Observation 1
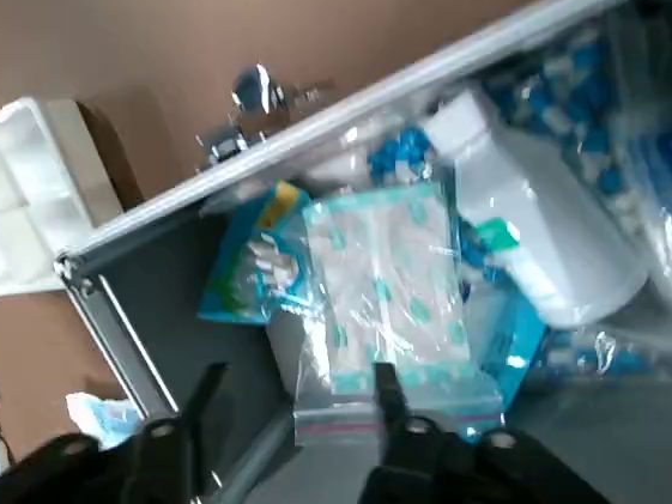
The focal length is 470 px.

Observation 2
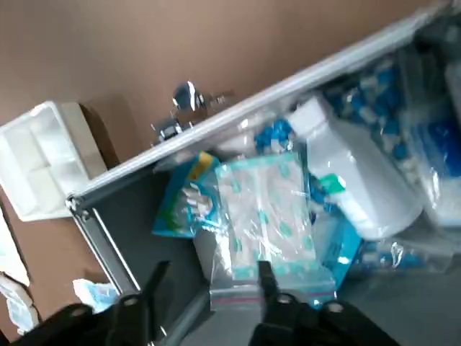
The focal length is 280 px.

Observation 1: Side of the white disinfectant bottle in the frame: right.
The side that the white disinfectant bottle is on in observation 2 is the right.
